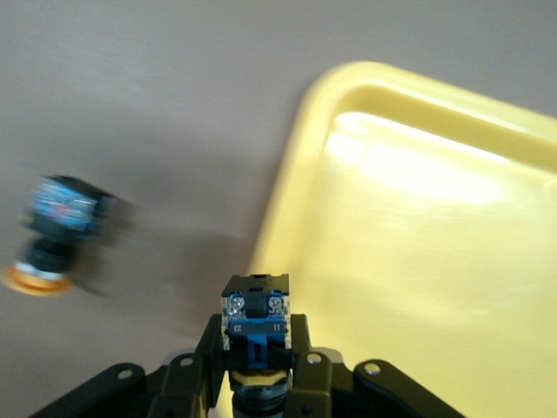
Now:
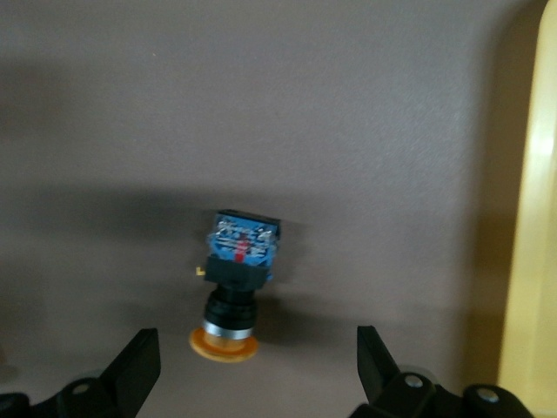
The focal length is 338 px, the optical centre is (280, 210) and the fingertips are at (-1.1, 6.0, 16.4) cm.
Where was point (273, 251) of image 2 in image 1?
[89, 218]
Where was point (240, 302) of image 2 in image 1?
[55, 251]
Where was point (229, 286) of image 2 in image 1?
[49, 237]
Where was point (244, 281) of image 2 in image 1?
[58, 235]
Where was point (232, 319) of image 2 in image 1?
[46, 263]
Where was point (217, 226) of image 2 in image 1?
[42, 187]
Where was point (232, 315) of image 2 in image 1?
[47, 260]
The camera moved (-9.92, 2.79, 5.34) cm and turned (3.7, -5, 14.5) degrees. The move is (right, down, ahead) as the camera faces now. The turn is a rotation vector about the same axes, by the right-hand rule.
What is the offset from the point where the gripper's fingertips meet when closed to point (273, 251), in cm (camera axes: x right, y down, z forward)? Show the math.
Same point in image 1: (89, 218)
Lens distortion: small
Corrected for the turn = (89, 218) rotated by (-3.7, 5, -14.5) degrees = (135, 281)
Shift in x = 135 - 273 = -138 px
Pixels from centre = 135 - 280 = -145 px
Depth = (focal length × move right - pixels from centre × move ahead) / shift = (338 × (-9.92) - (-145) × 5.34) / (-138) = (-3352.96 - (-774.3)) / (-138) = -2578.66 / (-138) = 18.7 cm
Right of the camera = (x - centre x) × depth / focal length = (273 - 280) × 18.7 / 338 = -0.4 cm
Down from the camera = (y - centre y) × depth / focal length = (251 - 210) × 18.7 / 338 = 2.3 cm
Offset = (right, down, depth) - fingertips = (-0.4, 2.3, 18.7) - (-1.1, 6.0, 16.4) = (0.7, -3.7, 2.3) cm
Between the fingers? no
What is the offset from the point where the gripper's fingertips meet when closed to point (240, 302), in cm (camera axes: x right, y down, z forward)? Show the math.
Same point in image 1: (55, 251)
Lens distortion: small
Corrected for the turn = (55, 251) rotated by (-3.7, 5, -14.5) degrees = (111, 320)
Shift in x = 111 - 240 = -129 px
Pixels from centre = 111 - 280 = -169 px
Depth = (focal length × move right - pixels from centre × move ahead) / shift = (338 × (-9.92) - (-169) × 5.34) / (-129) = (-3352.96 - (-902.46)) / (-129) = -2450.5 / (-129) = 19.0 cm
Right of the camera = (x - centre x) × depth / focal length = (240 - 280) × 19.0 / 338 = -2.2 cm
Down from the camera = (y - centre y) × depth / focal length = (302 - 210) × 19.0 / 338 = 5.2 cm
Offset = (right, down, depth) - fingertips = (-2.2, 5.2, 19.0) - (-1.1, 6.0, 16.4) = (-1.1, -0.8, 2.6) cm
Between the fingers? no
